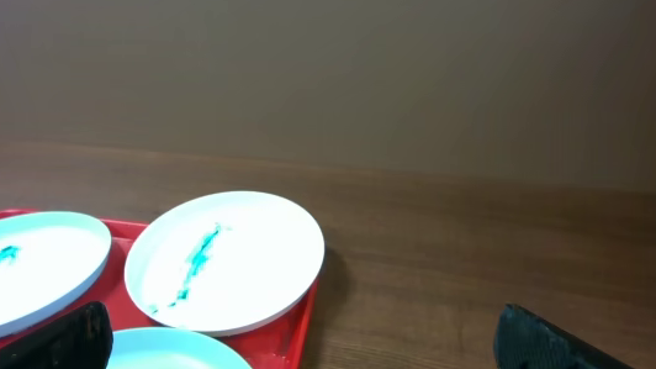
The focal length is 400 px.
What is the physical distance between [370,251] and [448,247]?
88 mm

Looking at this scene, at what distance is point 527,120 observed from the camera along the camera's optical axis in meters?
0.571

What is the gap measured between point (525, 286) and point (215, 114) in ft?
1.583

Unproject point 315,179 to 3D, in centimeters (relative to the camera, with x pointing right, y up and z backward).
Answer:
(-2.0, 0.8, -58.9)

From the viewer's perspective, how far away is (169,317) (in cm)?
32.3

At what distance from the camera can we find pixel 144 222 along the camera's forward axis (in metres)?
0.469

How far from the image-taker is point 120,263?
0.390 metres

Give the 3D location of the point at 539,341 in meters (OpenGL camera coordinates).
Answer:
(0.041, -0.031, -0.081)

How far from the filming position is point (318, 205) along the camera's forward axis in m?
0.522

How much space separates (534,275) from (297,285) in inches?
9.62

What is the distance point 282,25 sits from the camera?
553 millimetres

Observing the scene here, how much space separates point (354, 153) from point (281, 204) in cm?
22.6

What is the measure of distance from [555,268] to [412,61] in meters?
0.310

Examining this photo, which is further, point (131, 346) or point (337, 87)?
point (337, 87)

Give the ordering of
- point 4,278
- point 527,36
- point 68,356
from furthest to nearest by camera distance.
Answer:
point 527,36 > point 4,278 > point 68,356

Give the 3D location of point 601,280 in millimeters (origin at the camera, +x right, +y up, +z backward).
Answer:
(269, -95, -412)

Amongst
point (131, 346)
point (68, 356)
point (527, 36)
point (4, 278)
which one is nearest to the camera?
point (68, 356)

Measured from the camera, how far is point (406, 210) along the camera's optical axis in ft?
1.711

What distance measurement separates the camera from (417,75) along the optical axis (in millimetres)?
562

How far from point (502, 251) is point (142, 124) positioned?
1.861 ft

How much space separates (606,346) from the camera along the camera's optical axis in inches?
13.28

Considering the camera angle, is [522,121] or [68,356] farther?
[522,121]

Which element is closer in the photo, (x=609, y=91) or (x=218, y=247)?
(x=218, y=247)
